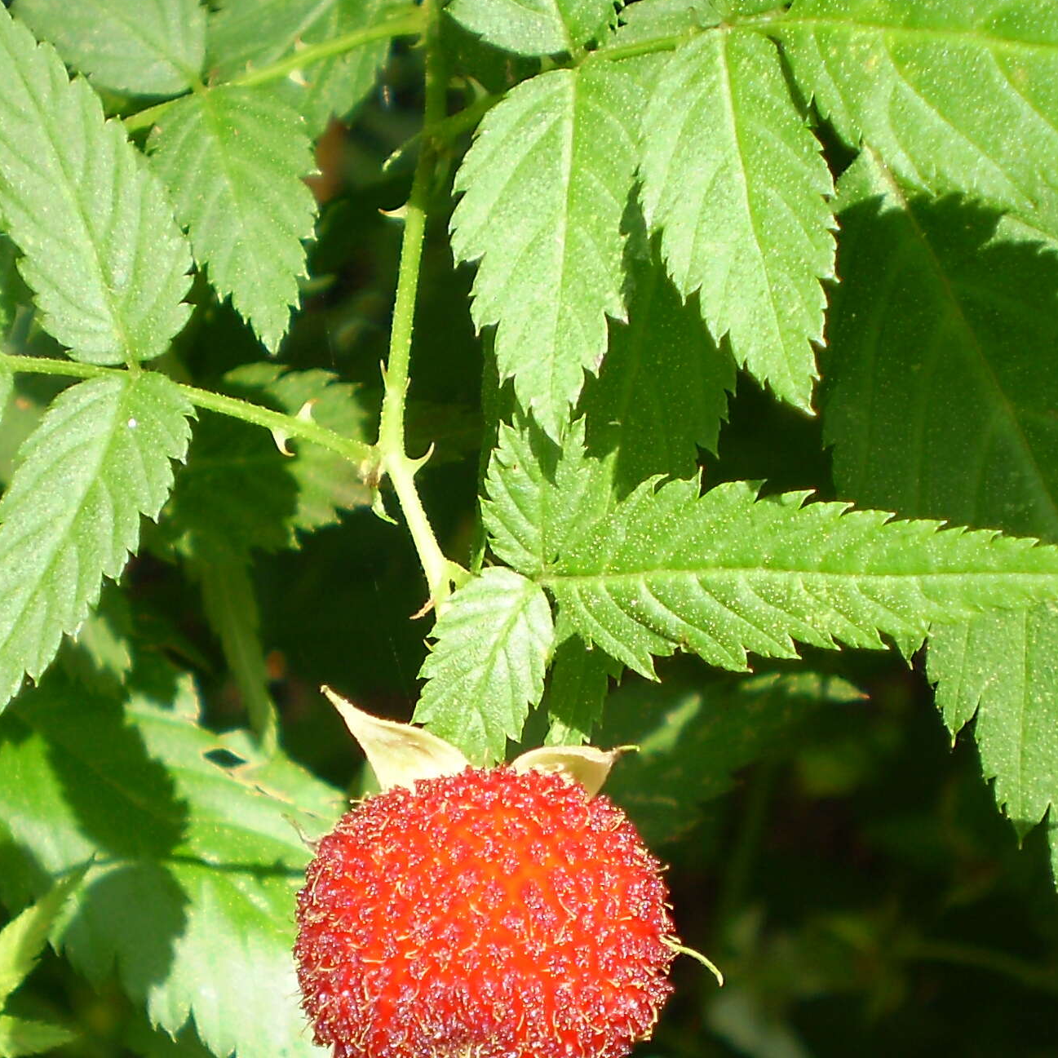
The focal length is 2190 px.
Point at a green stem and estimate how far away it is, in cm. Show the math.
Pixel: (406, 346)
Edge pixels: (426, 25), (426, 611)
Size in pixels = 611 - 25 = 586 px
Physical size ≈ 3.5 cm
Distance from the camera = focal length × physical size / size in pixels = 2190 × 3.5 / 586 = 13.1 cm
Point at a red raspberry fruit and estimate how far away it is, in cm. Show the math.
Pixel: (481, 945)
Edge pixels: (301, 980), (666, 905)
Size in pixels = √((666 - 301)² + (980 - 905)²) = 373 px
Physical size ≈ 2.1 cm
Distance from the camera = focal length × physical size / size in pixels = 2190 × 2.1 / 373 = 12.3 cm
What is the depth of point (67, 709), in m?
0.163
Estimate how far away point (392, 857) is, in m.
0.121
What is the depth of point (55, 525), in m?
0.124
